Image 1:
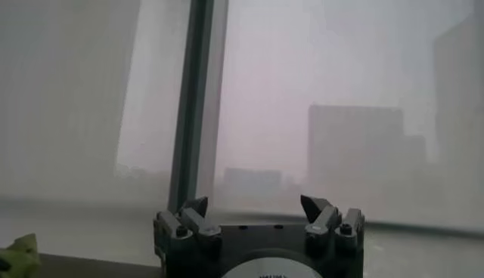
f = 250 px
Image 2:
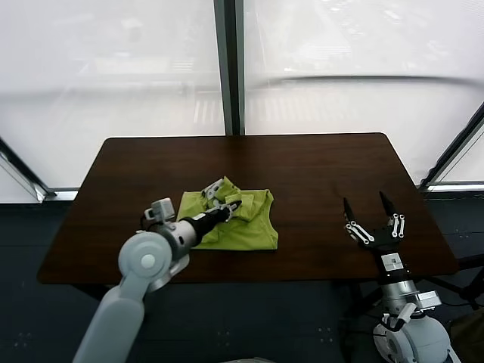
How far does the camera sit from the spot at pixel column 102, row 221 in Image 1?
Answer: 0.920 m
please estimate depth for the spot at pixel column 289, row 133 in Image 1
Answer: 0.939 m
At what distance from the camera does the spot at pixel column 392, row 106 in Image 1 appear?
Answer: 0.939 m
